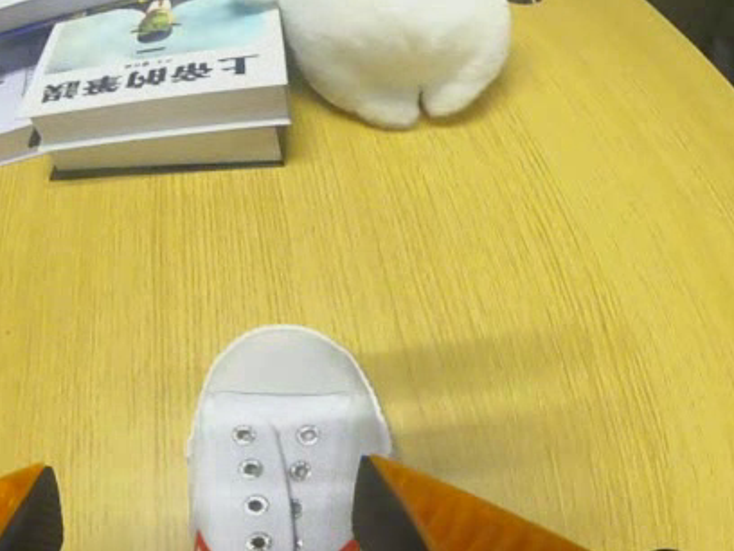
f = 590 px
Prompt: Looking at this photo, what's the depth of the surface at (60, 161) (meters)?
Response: 0.344 meters

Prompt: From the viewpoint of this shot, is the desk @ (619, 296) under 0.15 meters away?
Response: no

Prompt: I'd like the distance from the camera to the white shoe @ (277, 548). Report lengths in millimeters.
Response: 195 millimeters

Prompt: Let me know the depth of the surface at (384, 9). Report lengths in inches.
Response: 12.1 inches

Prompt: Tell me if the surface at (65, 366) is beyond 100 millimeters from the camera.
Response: yes

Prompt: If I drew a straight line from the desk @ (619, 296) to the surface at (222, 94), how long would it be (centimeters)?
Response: 25.8 centimeters

